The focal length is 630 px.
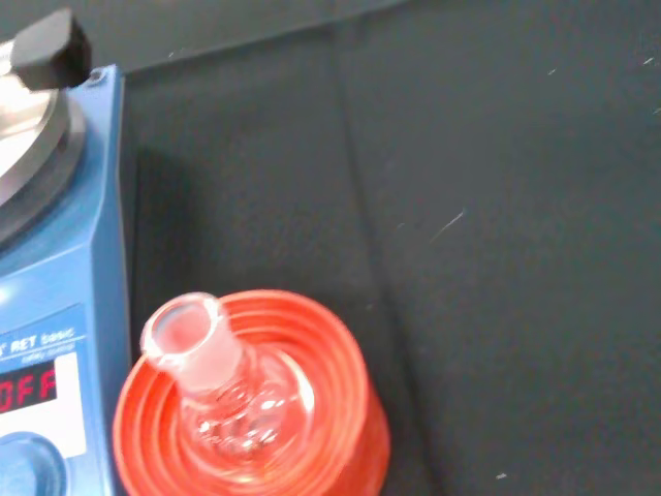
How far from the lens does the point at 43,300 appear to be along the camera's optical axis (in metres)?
0.272

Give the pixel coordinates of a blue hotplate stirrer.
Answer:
(53, 309)

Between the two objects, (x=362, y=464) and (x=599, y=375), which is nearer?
(x=362, y=464)

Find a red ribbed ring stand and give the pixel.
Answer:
(313, 446)

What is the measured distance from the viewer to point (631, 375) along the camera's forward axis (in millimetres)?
255

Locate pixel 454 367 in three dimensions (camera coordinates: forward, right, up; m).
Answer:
(0.274, 0.053, -0.051)

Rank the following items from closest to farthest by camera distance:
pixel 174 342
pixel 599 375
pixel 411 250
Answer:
pixel 174 342 < pixel 599 375 < pixel 411 250

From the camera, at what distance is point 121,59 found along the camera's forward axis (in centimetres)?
49.7

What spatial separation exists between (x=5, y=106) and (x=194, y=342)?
0.184 meters

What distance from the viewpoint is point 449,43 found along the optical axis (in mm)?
419

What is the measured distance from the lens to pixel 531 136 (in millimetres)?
350

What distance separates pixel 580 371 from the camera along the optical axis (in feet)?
0.856

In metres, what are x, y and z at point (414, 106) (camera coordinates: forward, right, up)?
(0.387, 0.050, 0.087)

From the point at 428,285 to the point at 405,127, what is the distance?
117 mm

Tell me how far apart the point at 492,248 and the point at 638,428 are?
0.103m

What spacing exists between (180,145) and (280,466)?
0.816 feet

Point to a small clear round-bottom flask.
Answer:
[222,389]

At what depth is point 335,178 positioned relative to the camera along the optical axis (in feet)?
1.192

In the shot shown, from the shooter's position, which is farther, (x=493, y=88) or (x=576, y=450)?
(x=493, y=88)

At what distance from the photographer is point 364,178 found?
358mm
